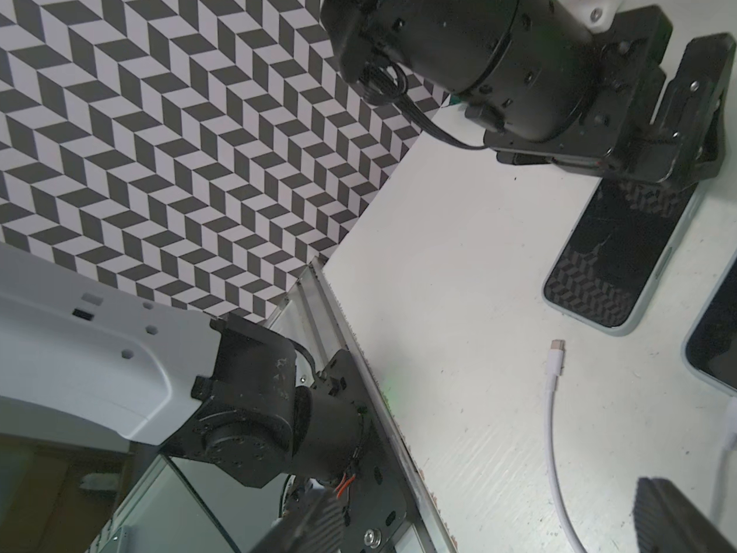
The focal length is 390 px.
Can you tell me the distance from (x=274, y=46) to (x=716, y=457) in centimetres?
51.4

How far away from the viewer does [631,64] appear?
160 mm

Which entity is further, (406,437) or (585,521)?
(406,437)

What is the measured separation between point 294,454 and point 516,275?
209 mm

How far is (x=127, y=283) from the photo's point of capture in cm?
54.3

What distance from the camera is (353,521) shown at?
30.3 cm

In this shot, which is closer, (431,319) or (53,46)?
(431,319)

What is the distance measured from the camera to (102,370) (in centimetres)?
24.0

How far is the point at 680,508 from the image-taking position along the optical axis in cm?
6.4

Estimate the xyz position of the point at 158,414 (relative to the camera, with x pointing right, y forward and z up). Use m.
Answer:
(-0.117, 0.255, -0.074)

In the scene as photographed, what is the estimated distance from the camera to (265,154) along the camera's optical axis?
0.513 meters

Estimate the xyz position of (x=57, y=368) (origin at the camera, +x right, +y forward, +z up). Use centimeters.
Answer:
(-15.4, 23.5, -4.3)

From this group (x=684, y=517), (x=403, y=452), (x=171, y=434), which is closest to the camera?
(x=684, y=517)

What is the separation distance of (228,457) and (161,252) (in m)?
0.335

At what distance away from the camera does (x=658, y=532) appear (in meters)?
0.068

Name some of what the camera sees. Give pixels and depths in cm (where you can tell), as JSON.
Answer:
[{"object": "white charging cable", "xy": [553, 455]}, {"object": "white plug", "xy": [735, 418], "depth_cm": 16.0}]

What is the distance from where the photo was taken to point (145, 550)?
54.0 centimetres

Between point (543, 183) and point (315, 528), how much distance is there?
307 millimetres
